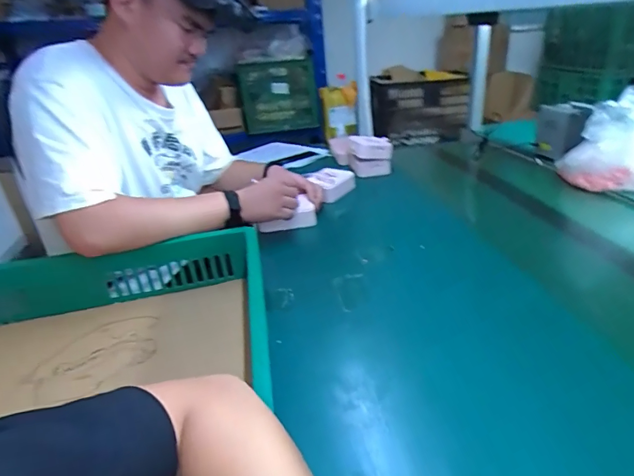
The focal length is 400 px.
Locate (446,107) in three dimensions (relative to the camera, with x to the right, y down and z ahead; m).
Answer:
(0.816, -0.820, 2.474)

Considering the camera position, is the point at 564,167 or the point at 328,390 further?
the point at 564,167

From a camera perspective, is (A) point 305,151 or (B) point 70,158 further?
(A) point 305,151

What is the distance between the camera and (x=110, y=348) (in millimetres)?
668

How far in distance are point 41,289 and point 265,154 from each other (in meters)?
0.899

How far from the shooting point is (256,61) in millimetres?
2383

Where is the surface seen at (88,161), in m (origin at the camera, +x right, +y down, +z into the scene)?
(-0.385, -0.129, 0.728)

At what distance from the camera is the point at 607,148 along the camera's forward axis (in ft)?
3.005

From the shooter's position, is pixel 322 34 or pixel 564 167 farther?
pixel 322 34

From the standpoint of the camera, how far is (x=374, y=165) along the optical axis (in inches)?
44.78

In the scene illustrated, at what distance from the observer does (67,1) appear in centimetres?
215.9

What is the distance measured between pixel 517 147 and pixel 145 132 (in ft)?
3.460

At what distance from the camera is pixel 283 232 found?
90.0 cm

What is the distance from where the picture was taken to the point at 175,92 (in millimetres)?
914

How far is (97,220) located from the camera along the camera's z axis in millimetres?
705

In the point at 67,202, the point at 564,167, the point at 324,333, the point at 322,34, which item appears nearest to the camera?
the point at 324,333

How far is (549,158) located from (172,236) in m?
1.088

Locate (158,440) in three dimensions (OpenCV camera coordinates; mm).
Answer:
(-104, 134, 279)

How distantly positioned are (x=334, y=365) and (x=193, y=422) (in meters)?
0.267

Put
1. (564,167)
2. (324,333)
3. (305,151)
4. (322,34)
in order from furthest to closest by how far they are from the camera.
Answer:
(322,34) > (305,151) > (564,167) > (324,333)

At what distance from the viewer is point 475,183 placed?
4.408 feet

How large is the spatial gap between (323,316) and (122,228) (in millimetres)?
384

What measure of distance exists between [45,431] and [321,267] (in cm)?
52.5
